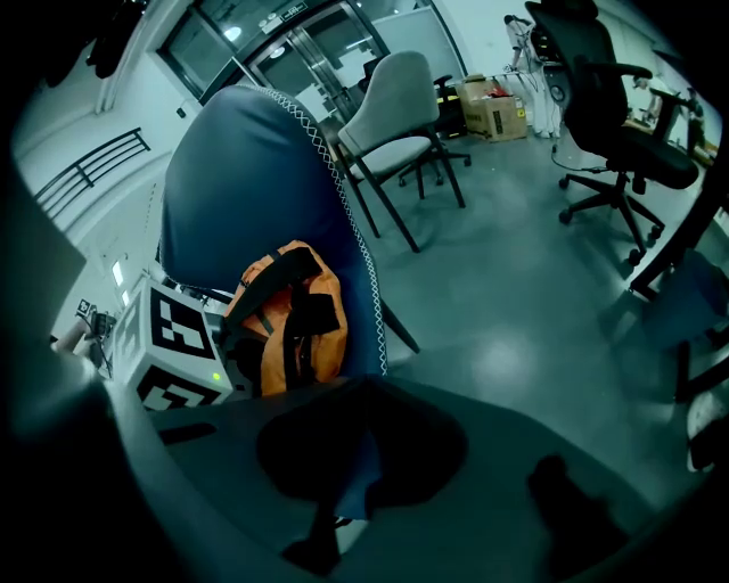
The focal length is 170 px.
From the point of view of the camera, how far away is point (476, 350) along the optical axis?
0.521m

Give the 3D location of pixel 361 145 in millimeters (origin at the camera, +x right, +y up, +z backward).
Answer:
(-33, 520, -488)

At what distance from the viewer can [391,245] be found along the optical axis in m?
0.967

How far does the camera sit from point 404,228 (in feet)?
2.513

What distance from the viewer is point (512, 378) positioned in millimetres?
425

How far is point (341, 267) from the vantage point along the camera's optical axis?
30.0 cm

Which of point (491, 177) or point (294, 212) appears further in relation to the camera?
point (491, 177)

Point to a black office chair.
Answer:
[604,92]

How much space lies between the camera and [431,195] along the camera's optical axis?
1091 millimetres

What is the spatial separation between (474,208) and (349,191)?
148.6cm

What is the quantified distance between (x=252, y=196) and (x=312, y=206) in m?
0.097

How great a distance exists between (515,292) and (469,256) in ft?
0.819

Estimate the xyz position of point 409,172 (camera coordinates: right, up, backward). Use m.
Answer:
(0.352, 1.159, -1.406)

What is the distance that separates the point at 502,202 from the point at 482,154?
2.826 feet

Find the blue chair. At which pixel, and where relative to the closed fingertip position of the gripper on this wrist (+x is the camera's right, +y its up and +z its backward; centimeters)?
(229, 170), offset (-20.1, 24.0, -7.5)

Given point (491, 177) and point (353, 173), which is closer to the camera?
point (353, 173)

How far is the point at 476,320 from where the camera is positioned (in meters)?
0.569

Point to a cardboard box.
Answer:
[490, 108]

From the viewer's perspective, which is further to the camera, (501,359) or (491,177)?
(491,177)

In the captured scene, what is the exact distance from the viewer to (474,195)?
908 mm
